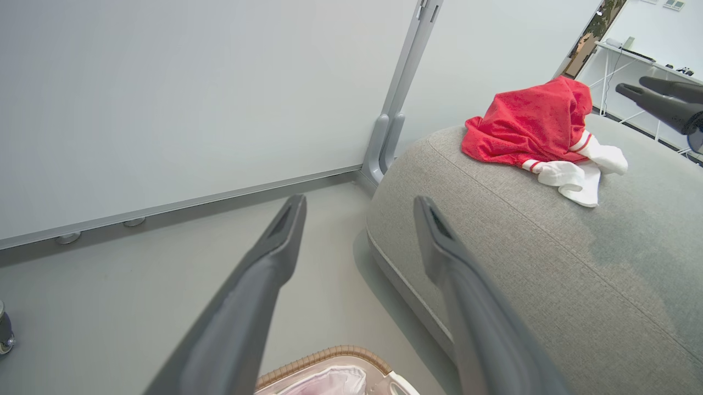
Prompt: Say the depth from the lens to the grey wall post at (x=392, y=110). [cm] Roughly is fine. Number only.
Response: 73

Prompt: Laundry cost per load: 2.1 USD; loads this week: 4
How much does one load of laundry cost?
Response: 2.1 USD

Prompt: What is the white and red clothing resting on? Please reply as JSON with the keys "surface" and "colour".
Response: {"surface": "upholstered seat", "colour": "grey"}

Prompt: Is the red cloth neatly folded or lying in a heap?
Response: It is lying in a loose, crumpled heap.

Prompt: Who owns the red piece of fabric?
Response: Can't tell from the photo.

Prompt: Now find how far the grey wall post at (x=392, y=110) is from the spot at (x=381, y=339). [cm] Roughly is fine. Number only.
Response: 55

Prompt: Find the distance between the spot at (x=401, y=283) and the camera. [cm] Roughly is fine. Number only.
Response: 48

